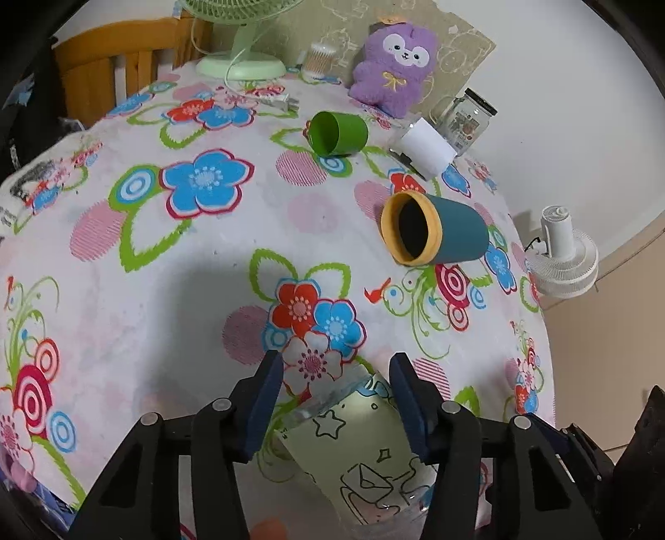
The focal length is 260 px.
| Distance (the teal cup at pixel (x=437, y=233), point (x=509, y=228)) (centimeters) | 33 |
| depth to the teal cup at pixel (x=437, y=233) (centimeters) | 18 |
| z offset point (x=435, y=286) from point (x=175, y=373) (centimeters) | 11 |
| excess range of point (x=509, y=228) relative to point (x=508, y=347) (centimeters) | 15 |
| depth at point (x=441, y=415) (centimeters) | 7 |
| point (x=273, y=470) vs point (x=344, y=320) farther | point (x=344, y=320) |
